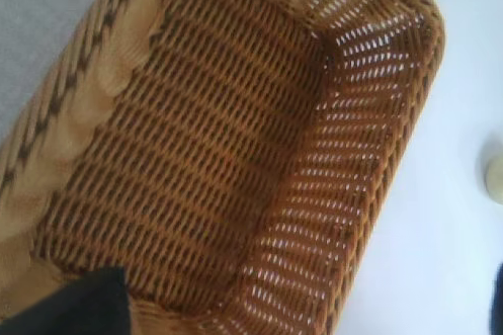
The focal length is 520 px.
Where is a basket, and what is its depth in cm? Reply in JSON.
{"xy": [207, 145], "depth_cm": 34.5}
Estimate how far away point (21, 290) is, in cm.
25.9
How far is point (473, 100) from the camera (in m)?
0.498
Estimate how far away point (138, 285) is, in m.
0.321
